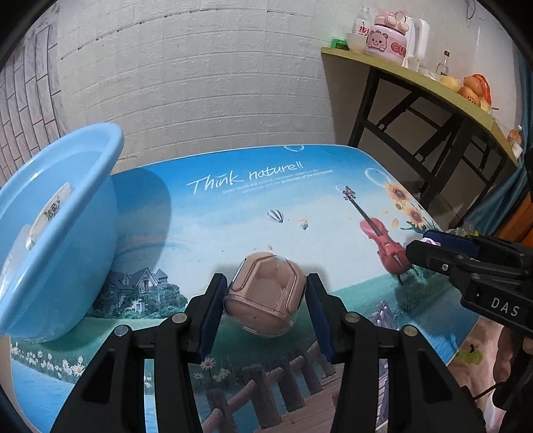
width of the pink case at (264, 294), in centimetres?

About 3.7 cm, judging by the image.

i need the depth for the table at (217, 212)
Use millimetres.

About 202 mm.

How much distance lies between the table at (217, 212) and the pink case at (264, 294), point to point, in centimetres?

Around 12.4 cm.

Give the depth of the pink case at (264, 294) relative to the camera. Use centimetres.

Depth: 9.9 cm.

